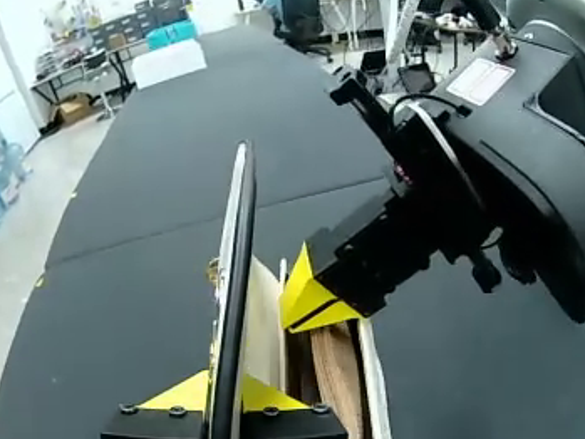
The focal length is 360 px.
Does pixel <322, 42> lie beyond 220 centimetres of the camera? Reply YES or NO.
YES
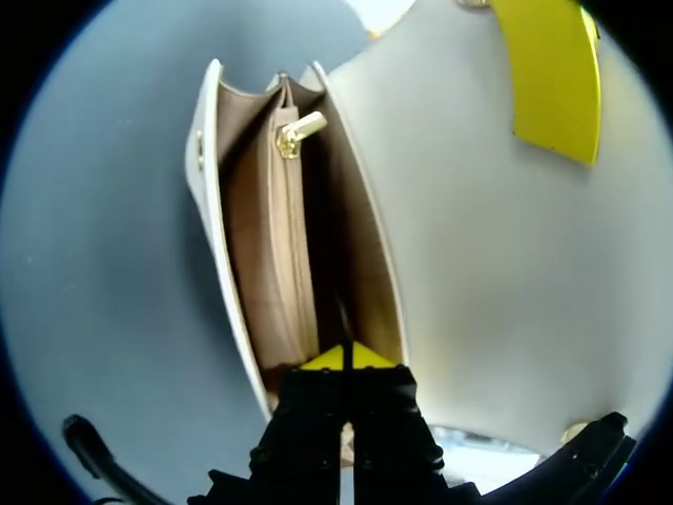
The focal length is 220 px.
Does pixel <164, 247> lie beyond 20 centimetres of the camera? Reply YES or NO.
NO
